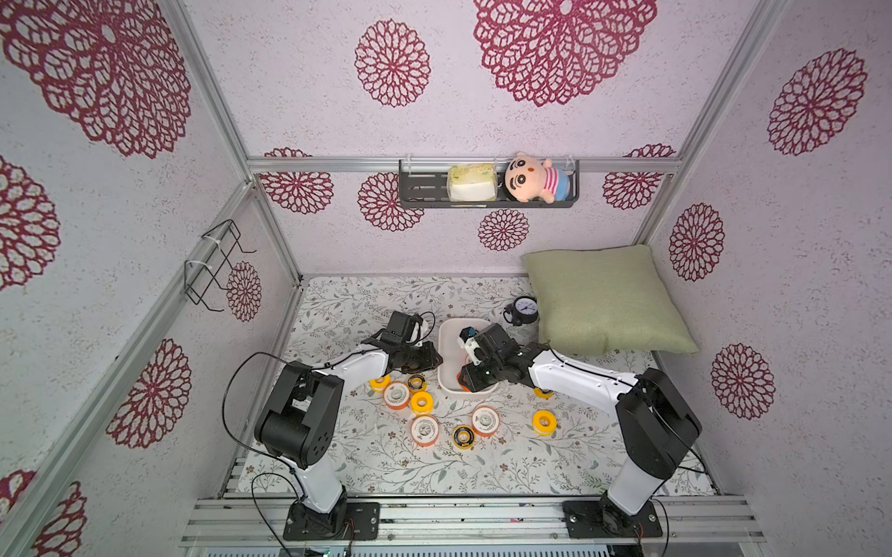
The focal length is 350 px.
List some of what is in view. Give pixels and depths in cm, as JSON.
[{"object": "black yellow small tape roll", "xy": [417, 383], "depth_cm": 96.6}, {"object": "green square pillow", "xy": [590, 300], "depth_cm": 98.4}, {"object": "yellow-green sponge pack", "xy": [466, 181], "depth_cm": 92.5}, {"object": "yellow tape roll", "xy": [544, 423], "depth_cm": 89.8}, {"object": "aluminium base rail", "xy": [689, 516], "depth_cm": 77.4}, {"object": "black round alarm clock", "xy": [524, 309], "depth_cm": 111.3}]
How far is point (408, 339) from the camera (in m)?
0.791
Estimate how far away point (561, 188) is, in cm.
88.8
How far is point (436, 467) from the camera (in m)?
0.835
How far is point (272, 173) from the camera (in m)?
0.981
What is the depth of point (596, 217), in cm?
112.2
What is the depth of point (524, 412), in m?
0.923
